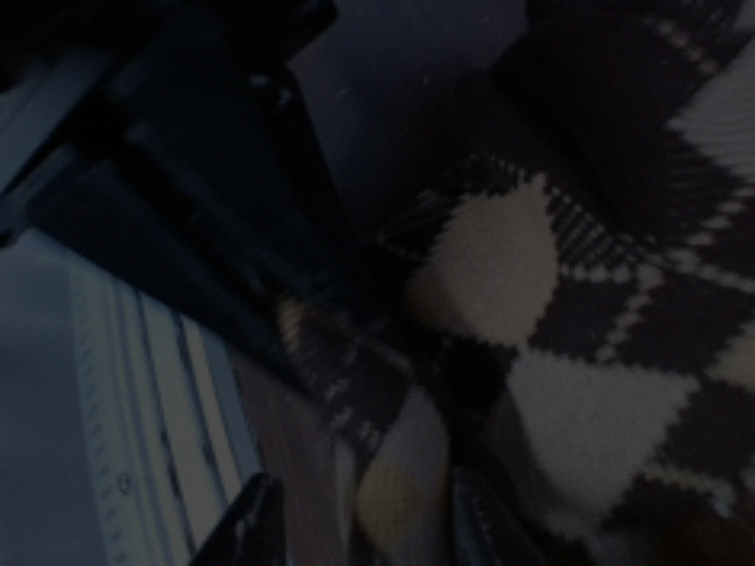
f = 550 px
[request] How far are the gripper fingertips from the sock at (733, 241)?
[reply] Close to 0.081 meters.
